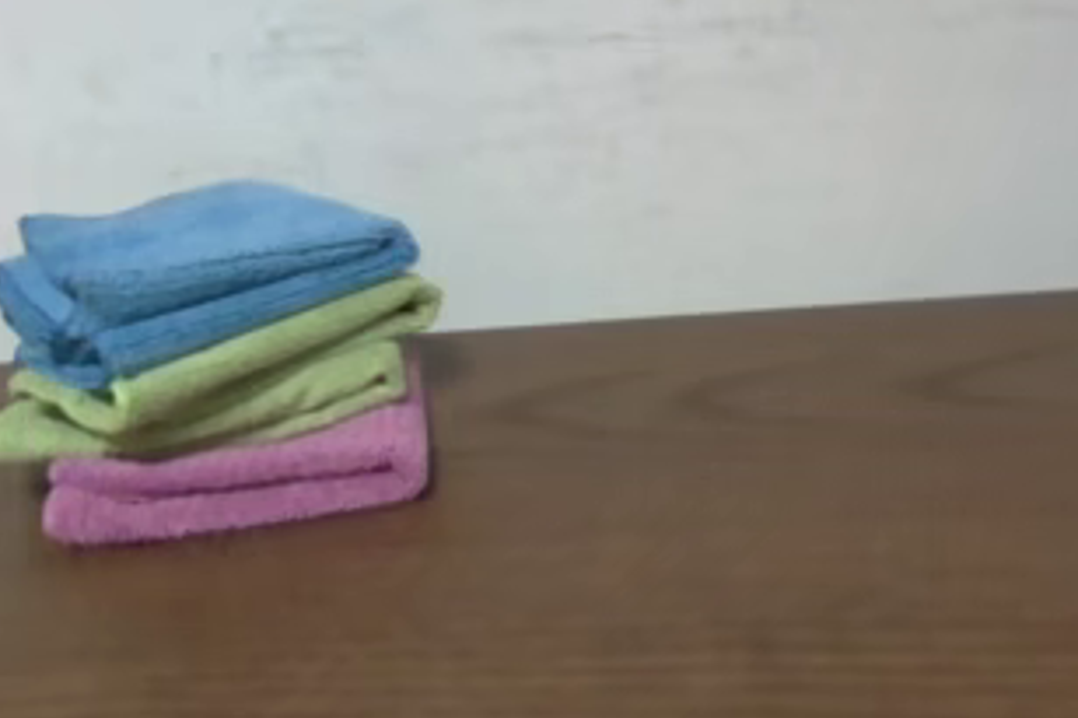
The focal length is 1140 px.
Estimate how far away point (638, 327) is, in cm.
62.5
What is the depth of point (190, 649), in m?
0.40
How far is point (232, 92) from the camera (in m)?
0.61
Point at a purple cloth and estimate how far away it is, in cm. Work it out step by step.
Pixel: (358, 464)
Edges: (44, 524), (425, 434)
Size in the image = √((425 − 44)² + (524 − 434)²) = 391 px
True size ≈ 15.7 cm
Distance from the camera = focal length × true size ÷ size in the image = 1140 × 15.7 ÷ 391 = 45.8 cm
